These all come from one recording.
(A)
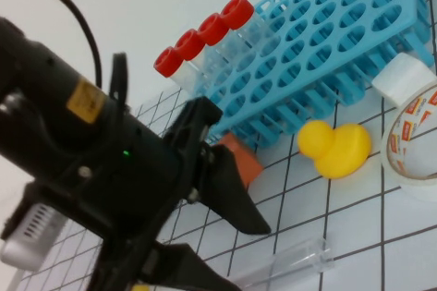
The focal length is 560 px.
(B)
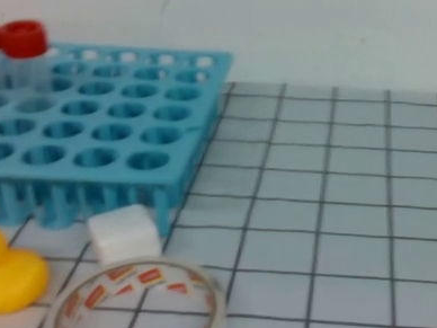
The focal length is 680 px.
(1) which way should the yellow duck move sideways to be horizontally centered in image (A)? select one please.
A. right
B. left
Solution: B
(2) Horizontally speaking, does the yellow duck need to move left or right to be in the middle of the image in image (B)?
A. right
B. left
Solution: A
